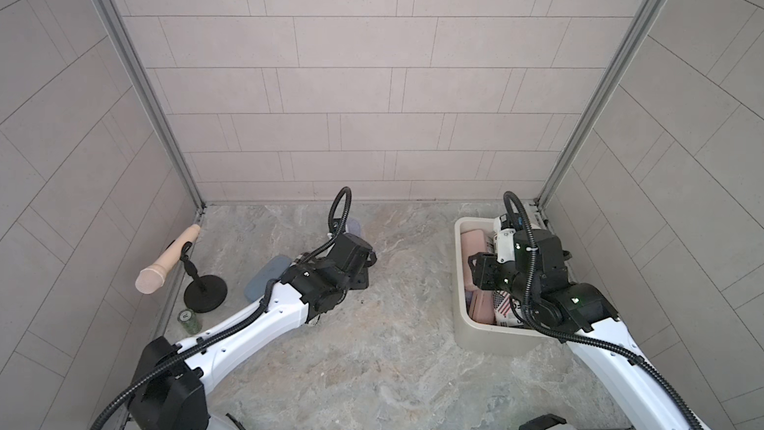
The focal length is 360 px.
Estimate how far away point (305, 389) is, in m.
0.837
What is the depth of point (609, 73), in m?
0.906
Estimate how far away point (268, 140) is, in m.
1.080
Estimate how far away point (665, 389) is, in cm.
42.3
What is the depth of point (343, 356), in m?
0.888
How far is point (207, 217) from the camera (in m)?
1.186
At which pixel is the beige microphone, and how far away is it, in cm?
(150, 279), 72.9 cm
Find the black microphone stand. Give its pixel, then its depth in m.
(205, 294), 0.970 m
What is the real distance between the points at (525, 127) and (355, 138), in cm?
49.8
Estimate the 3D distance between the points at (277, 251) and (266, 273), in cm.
10.3
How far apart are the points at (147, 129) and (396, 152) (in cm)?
70.8
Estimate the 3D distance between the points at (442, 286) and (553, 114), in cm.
57.8
